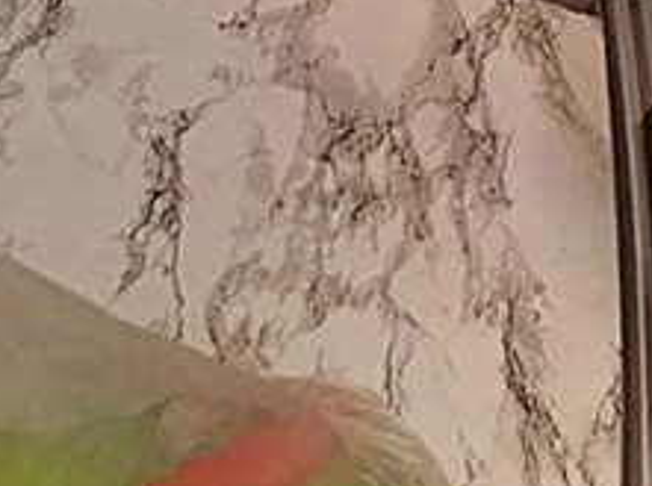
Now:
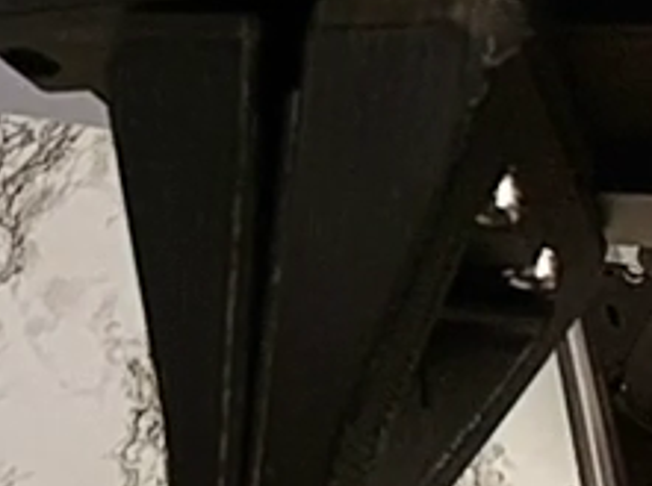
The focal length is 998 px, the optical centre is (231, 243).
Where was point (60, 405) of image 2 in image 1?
[73, 177]
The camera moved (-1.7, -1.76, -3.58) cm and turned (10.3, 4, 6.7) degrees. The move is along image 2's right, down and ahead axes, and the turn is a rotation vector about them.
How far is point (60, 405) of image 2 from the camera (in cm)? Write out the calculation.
Match in image 1: (73, 177)
Lens distortion: small
Corrected for the turn = (73, 177) rotated by (-10.3, -4, -6.7) degrees = (3, 380)
Parallax in x = 3 - 60 = -57 px
Pixels from centre = 3 - 231 = -228 px
Depth = (focal length · move right - pixels from centre · move ahead) / parallax = (998 · (-1.7) - (-228) · (-3.58)) / (-57) = (-1696.6 - 816.24) / (-57) = -2512.84 / (-57) = 44.1 cm
